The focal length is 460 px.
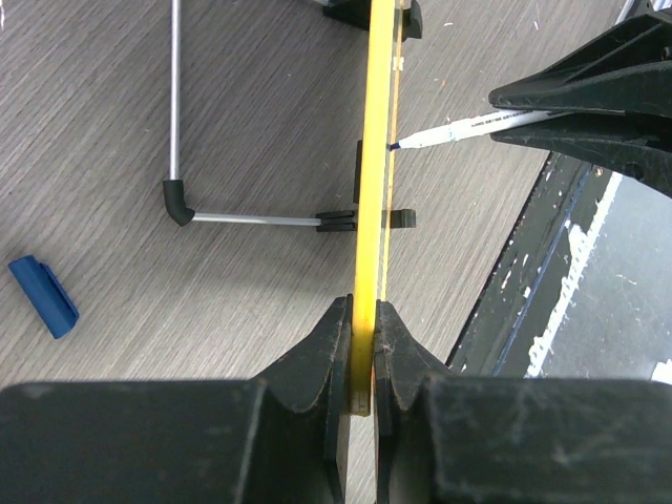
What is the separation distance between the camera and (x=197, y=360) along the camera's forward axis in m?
0.279

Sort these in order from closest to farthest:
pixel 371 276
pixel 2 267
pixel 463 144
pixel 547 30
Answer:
pixel 371 276 → pixel 2 267 → pixel 463 144 → pixel 547 30

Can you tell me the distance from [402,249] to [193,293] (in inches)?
6.42

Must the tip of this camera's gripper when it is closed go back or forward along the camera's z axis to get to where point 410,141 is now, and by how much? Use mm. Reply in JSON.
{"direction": "forward", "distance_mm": 91}

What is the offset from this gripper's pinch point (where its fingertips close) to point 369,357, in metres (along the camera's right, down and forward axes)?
(0.000, 0.008, -0.035)

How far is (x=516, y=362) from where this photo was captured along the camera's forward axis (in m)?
0.443

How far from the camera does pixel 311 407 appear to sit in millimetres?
65

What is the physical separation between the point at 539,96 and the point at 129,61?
211 millimetres

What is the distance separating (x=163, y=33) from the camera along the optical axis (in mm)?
256

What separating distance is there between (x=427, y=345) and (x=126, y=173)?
26.0cm

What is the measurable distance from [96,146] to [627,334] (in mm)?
628

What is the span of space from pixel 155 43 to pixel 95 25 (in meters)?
0.029

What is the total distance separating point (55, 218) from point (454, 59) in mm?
312

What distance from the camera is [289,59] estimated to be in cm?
29.6

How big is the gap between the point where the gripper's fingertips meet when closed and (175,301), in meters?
0.157

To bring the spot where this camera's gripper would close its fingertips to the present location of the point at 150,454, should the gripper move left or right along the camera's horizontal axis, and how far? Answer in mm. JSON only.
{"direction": "left", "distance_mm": 21}

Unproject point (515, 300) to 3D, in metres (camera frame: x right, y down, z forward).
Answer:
(0.178, 0.049, 0.439)

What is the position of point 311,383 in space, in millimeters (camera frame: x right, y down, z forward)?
(-4, 23, 80)

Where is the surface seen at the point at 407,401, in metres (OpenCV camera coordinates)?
(0.011, 0.022, 0.065)

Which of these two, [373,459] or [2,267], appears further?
[373,459]

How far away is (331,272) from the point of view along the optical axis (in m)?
0.324

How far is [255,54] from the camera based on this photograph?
284 millimetres

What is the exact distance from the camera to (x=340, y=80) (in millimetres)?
317

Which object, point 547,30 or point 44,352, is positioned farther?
point 547,30

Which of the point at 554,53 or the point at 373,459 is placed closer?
the point at 373,459

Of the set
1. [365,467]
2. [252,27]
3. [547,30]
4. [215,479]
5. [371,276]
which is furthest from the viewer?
[547,30]

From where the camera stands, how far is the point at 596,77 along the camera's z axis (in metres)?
0.181
